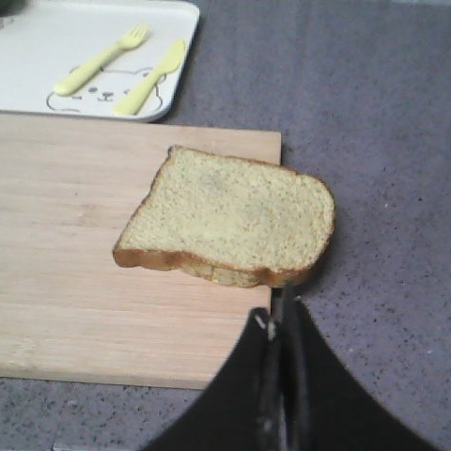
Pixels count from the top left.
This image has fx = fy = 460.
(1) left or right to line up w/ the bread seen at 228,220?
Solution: left
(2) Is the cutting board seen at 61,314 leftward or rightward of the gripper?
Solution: left
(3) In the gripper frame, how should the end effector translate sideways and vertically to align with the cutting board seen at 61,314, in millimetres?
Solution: left by 137; down by 92
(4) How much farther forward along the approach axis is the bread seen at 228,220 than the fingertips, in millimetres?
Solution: 211
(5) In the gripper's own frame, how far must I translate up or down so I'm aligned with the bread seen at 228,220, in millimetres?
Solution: down by 49
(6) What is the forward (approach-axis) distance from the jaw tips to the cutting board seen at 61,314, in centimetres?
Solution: 15.5
